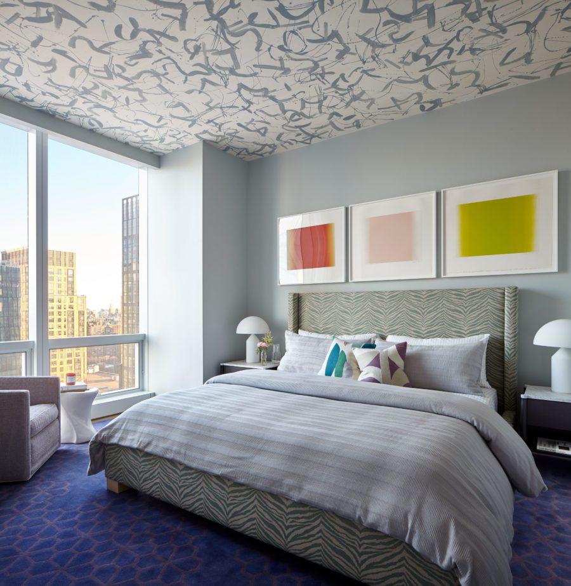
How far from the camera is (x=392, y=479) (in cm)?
155

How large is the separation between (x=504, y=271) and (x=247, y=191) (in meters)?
2.90

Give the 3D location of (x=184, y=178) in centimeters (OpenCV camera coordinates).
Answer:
(-109, -123, 443)

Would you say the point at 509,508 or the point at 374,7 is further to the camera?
the point at 374,7

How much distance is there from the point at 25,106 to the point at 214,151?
172cm

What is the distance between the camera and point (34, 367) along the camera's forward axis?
143 inches

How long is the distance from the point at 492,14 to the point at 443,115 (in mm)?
1221

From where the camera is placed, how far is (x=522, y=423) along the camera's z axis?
9.34 feet

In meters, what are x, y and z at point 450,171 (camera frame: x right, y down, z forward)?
(1.43, -1.05, 3.56)

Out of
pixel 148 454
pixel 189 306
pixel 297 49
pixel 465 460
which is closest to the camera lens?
pixel 465 460

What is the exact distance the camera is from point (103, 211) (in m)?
4.43

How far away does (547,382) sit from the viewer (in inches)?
123

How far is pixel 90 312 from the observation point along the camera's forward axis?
423cm

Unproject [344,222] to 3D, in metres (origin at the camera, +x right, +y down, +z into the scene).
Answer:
(0.59, -0.71, 4.11)

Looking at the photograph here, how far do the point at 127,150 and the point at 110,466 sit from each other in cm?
326

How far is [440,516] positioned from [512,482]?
0.85 m

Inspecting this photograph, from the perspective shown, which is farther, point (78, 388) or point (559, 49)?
point (78, 388)

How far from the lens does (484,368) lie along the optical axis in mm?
3170

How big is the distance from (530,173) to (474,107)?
29.2 inches

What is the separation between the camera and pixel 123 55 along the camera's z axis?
277 centimetres

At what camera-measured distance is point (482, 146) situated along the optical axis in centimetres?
342

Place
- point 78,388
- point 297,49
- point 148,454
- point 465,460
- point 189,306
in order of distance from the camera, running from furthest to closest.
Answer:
point 189,306
point 78,388
point 297,49
point 148,454
point 465,460

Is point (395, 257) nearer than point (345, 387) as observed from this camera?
No
